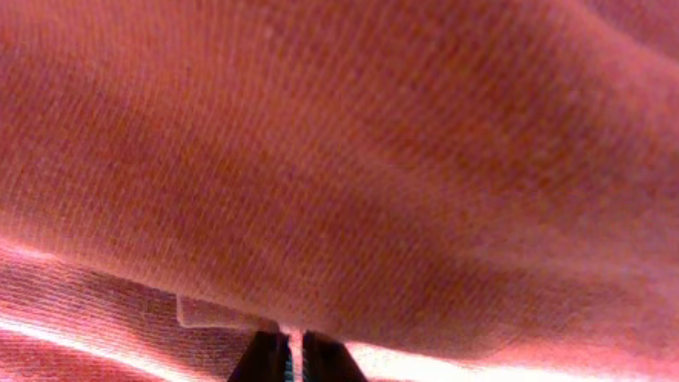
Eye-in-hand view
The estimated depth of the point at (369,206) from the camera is 8.3 centimetres.
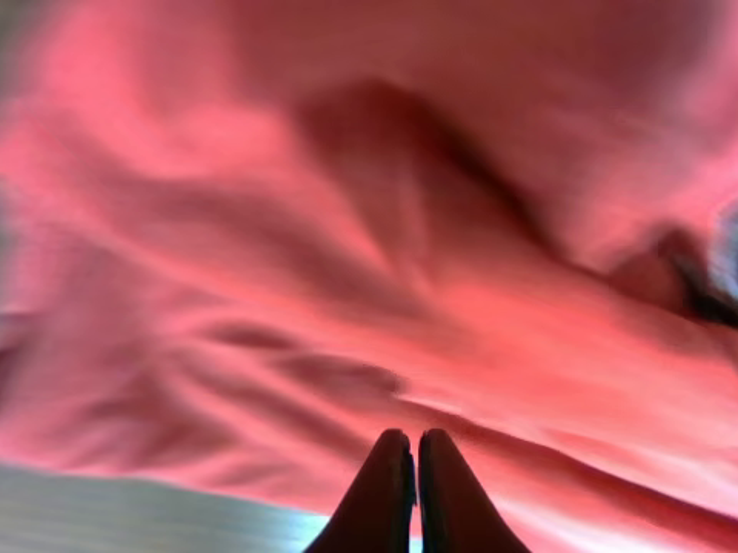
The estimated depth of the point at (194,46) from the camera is 11.8 centimetres.
